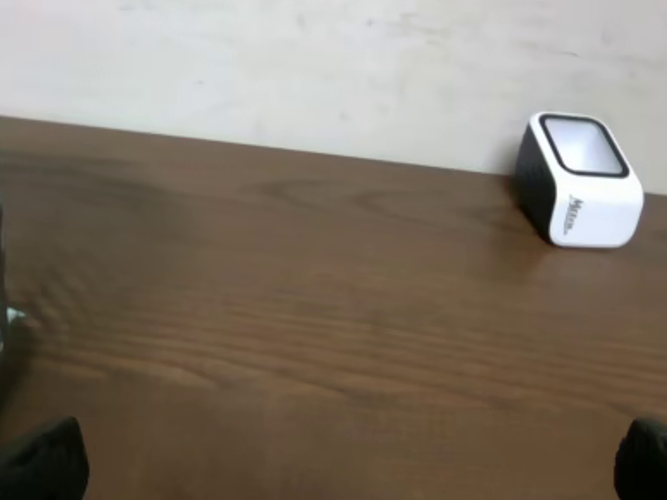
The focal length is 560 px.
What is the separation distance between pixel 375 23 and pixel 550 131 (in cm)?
19.4

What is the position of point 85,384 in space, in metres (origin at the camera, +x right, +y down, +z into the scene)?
(-0.133, 0.072, 0.302)

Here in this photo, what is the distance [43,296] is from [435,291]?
0.27 meters

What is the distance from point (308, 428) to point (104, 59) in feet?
1.42

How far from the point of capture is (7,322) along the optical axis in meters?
0.26

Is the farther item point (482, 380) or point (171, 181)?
point (171, 181)

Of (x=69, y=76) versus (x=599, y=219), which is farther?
(x=69, y=76)

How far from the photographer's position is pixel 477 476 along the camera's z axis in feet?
0.93

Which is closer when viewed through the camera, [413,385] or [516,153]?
[413,385]

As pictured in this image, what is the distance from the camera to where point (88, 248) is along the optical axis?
40.5 centimetres

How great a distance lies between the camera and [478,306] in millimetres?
405

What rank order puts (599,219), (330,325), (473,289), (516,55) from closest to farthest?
(330,325) → (473,289) → (599,219) → (516,55)

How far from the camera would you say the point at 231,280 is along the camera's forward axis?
0.39 meters

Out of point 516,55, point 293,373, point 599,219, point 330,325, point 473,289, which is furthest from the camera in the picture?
point 516,55

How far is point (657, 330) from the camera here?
40.8cm

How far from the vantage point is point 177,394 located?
304 millimetres

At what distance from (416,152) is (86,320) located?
380 mm

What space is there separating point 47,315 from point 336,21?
364mm

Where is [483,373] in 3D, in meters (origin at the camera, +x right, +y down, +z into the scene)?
(0.094, 0.077, 0.346)

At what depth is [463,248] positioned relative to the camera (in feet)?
1.54

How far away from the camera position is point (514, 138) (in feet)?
1.93

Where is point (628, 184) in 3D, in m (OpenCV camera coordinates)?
(0.257, -0.057, 0.477)

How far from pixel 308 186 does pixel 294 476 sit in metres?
0.31
